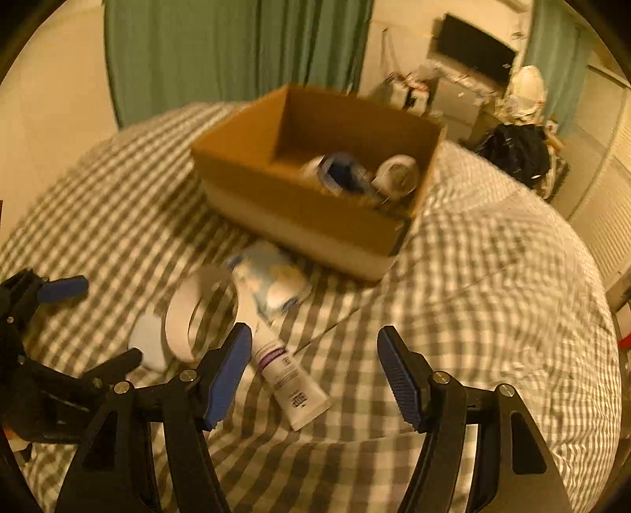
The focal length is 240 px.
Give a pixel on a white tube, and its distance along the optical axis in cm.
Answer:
(288,371), 16.1 cm

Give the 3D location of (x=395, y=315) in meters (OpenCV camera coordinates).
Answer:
(0.068, 0.043, 0.195)

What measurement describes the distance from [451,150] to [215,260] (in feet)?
1.495

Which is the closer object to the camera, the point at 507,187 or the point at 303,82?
the point at 507,187

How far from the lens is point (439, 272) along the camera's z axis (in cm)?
22.2

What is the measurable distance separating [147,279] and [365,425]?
0.242m

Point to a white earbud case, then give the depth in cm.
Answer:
[148,343], 17.0 cm

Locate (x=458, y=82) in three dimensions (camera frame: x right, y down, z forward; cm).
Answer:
(104.4, -132.4, 116.0)

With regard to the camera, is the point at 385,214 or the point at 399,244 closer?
the point at 385,214

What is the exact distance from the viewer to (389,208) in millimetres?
151

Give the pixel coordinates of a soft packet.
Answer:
[272, 276]

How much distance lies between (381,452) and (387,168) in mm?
232

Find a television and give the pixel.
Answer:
(473, 55)

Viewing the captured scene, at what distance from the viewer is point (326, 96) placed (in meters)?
0.269

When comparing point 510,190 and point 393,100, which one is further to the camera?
point 393,100

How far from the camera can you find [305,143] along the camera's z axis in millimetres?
348

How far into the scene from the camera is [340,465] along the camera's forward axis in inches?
3.84

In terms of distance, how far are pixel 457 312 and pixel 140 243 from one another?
1.043ft

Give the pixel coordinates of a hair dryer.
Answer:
(396,174)

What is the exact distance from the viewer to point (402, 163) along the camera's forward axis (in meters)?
0.215

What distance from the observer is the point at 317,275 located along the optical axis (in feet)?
0.791

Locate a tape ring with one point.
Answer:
[197,312]

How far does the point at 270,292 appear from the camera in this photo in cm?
20.6
